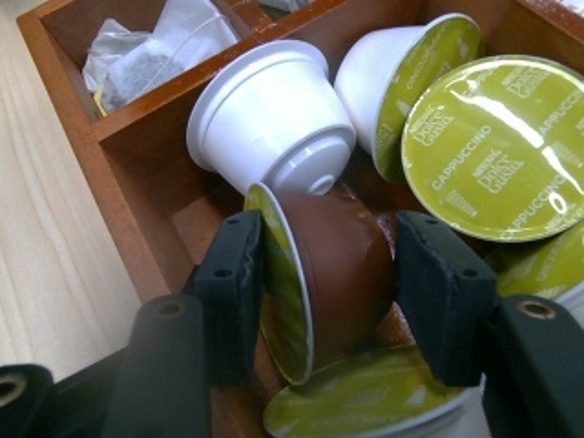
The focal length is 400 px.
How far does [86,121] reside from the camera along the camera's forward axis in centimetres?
11.2

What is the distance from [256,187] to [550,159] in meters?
0.075

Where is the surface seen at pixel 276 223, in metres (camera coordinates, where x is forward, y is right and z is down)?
(0.086, -0.003, 0.001)

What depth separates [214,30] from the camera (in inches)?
5.09

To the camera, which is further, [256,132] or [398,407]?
[256,132]

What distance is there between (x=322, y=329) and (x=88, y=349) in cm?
9.8

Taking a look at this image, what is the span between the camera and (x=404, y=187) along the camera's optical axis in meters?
0.145

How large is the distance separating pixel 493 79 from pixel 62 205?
0.163m

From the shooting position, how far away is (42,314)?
0.145 meters

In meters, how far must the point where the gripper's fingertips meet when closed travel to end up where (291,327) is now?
0.034

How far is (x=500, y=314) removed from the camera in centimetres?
6.3

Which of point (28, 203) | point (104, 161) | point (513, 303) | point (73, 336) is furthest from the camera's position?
point (28, 203)

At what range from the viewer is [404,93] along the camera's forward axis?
11.1cm

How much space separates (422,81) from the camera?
11.4 cm

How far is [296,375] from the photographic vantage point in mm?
84

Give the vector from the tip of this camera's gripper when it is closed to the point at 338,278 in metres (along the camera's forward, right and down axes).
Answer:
(-0.031, 0.000, 0.006)

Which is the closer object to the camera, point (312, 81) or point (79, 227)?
point (312, 81)

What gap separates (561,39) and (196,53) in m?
0.109

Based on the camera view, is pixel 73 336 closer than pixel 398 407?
No

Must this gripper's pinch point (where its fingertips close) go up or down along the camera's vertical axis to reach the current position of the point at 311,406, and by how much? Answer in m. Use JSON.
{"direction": "down", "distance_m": 0.036}

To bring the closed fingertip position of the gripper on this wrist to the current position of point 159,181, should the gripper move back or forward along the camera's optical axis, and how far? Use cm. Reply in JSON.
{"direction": "forward", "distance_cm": 2.1}

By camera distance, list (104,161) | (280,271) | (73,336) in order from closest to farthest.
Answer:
(280,271) < (104,161) < (73,336)

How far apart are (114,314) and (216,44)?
3.92 inches

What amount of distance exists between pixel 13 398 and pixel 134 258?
0.043 meters

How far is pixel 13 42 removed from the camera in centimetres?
21.0

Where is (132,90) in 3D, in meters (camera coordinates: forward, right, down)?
(0.137, -0.055, -0.045)

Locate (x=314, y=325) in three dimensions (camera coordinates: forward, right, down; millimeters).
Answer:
(80, 5, 22)
